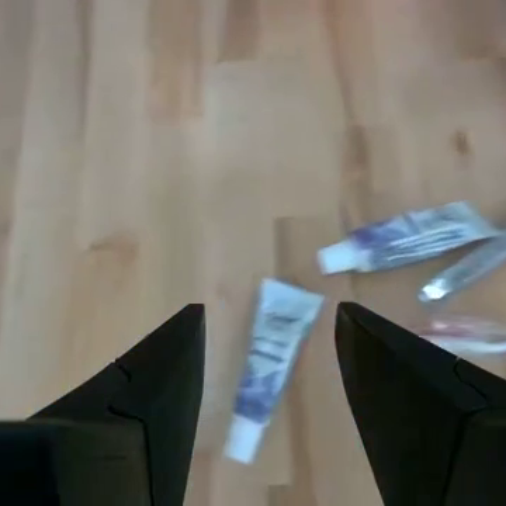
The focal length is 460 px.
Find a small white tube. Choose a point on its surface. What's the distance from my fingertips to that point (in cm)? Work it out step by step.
Where the fingertips would meet: at (281, 330), depth ≈ 10.9 cm
Small white tube: at (269, 361), depth ≈ 25.9 cm
Forward = object depth - fingertip depth = 25.9 - 10.9 = 15.0 cm
Right of the fingertips ≈ 0.8 cm
Down from the fingertips ≈ 4.3 cm
Distance = sqrt(forward^2 + right^2 + down^2) = sqrt(15.0^2 + 0.8^2 + 4.3^2) = 15.6 cm
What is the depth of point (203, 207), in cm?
30.0
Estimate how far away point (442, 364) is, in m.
0.073
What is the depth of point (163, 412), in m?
0.068
